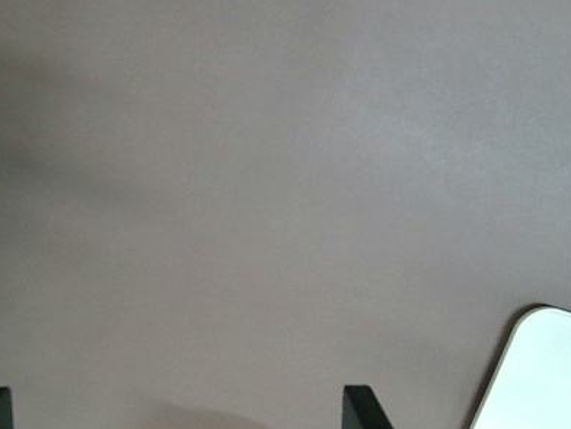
Estimate depth: the spot at (159, 34). (Unit: millimeters) No need to be exact. Reply in plain English. The camera is separated from the spot at (159, 34) by 492 mm.
Depth of the spot at (32, 320) from the viewer in millimeters? No need to be exact. Reply in plain English. Relative to the camera, the spot at (32, 320) sits at a depth of 539 mm.
What's the distance from my viewpoint to the spot at (22, 190) in millimeters? No need to be exact. Reply in plain English. The camera sees the spot at (22, 190) at a depth of 513 mm.
Tell me the distance from the viewpoint to the spot at (264, 423). (Unit: millimeters) No need to be exact. Reply in plain English. Measured from the camera, the spot at (264, 423) is 571 mm away.
Tell me the distance from the viewpoint to the spot at (3, 12). (Unit: millimeters) No need to be exact. Reply in plain English. In this image, the depth of the spot at (3, 12) is roughly 481 mm.
